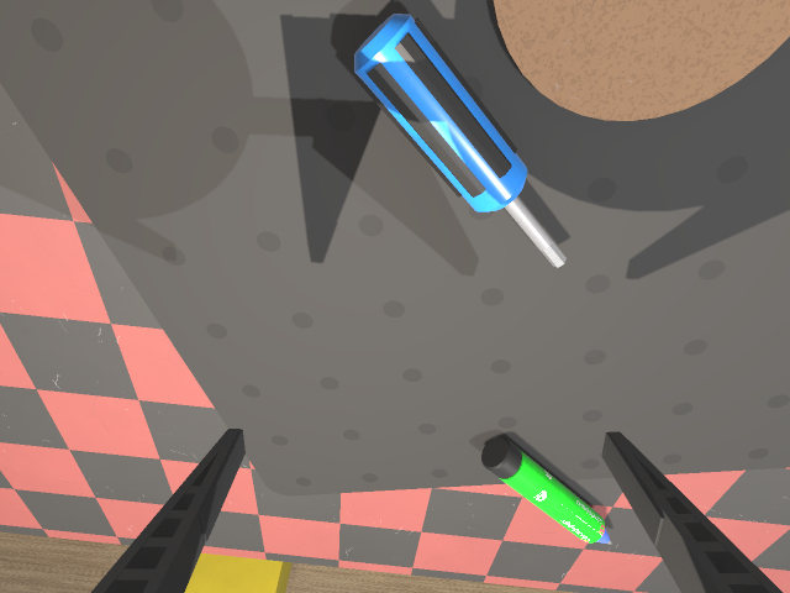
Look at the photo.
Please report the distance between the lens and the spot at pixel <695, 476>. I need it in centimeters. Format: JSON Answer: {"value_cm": 27.2}
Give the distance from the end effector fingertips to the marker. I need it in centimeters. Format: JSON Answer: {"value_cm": 14.7}
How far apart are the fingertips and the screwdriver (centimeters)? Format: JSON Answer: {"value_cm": 9.1}
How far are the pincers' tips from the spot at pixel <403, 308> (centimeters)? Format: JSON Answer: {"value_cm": 7.7}
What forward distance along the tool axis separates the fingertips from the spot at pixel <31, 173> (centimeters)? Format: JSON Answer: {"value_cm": 6.8}
